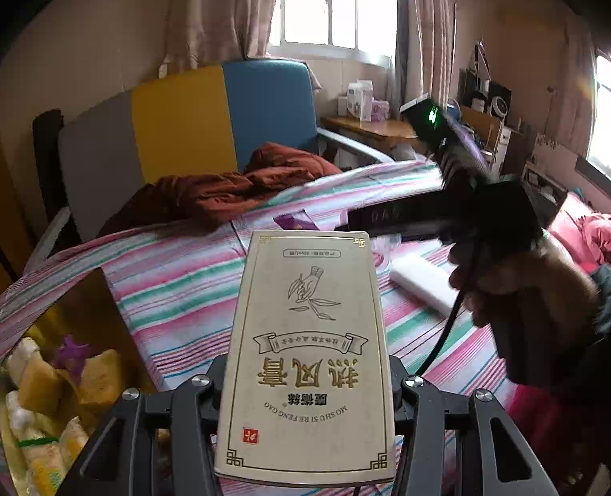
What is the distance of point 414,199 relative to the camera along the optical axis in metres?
0.135

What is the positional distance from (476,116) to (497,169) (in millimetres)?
516

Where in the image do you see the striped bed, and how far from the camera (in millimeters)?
(180, 277), 304 millimeters

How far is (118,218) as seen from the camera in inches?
21.72

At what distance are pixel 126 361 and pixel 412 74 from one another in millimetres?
1849

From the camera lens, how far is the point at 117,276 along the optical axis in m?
0.305

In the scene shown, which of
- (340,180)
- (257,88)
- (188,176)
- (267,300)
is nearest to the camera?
(267,300)

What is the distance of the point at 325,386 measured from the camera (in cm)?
6.3

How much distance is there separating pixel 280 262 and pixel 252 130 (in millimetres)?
952

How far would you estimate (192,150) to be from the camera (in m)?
0.819

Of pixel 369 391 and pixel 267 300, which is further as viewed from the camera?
pixel 267 300

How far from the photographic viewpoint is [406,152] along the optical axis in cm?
107.3

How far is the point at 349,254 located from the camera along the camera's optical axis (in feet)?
0.318

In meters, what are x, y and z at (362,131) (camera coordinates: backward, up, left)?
(-1.011, 0.538, -0.260)

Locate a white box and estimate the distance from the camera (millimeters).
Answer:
(423, 285), 273 millimeters

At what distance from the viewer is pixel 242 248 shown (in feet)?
1.159

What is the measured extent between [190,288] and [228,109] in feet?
2.663

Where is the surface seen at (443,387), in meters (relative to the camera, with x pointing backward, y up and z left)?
(-0.183, -0.134, -0.137)

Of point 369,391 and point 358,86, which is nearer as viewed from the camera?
point 369,391

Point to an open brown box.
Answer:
[88,309]
